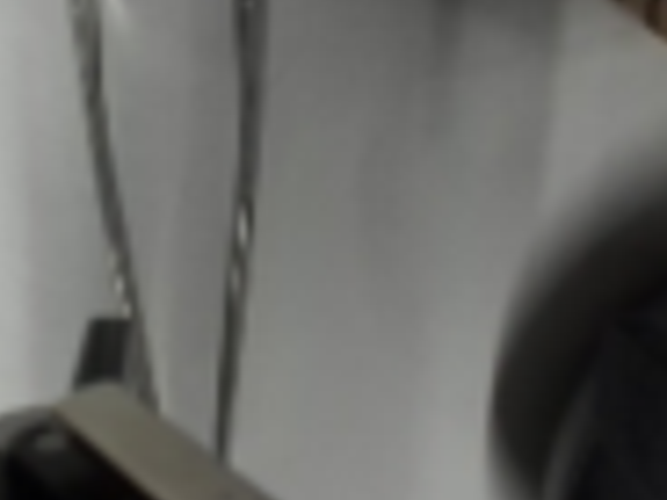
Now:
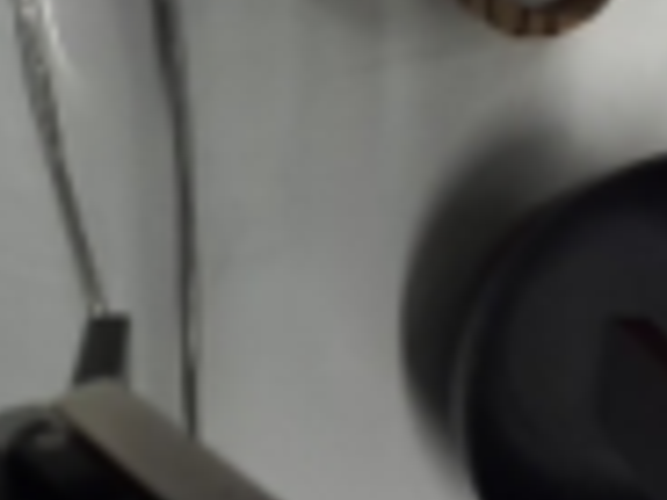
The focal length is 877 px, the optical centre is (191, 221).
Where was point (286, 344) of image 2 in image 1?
[351, 387]
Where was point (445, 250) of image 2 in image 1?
[558, 296]
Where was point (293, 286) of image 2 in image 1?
[365, 323]
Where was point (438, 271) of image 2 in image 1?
[546, 320]
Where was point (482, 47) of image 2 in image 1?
[635, 50]
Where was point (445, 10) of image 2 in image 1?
[596, 10]
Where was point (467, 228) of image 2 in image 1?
[589, 272]
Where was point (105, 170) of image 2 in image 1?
[149, 175]
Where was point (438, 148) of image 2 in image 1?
[563, 174]
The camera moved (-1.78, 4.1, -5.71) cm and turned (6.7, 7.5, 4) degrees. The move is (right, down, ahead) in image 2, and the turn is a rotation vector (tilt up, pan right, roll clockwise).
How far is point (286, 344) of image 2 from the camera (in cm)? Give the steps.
In image 1: (351, 387)
Lens distortion: small
Without the rotation = (351, 387) rotated by (-6.7, -7.5, -4) degrees = (252, 485)
Shift in y = 485 - 344 = 141 px
Pixels from centre = 485 - 221 = 264 px
Depth = (focal length * move down - pixels from centre * move ahead) / shift = (877 * 4.1 - 264 * (-5.71)) / 141 = (3595.7 - (-1507.44)) / 141 = 5103.14 / 141 = 36.2 cm
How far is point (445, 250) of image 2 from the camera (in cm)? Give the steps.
In image 1: (558, 296)
Lens distortion: small
Without the rotation = (558, 296) rotated by (-6.7, -7.5, -4) degrees = (441, 374)
Shift in y = 374 - 250 = 124 px
Pixels from centre = 374 - 221 = 153 px
Depth = (focal length * move down - pixels from centre * move ahead) / shift = (877 * 4.1 - 153 * (-5.71)) / 124 = (3595.7 - (-873.63)) / 124 = 4469.33 / 124 = 36.0 cm
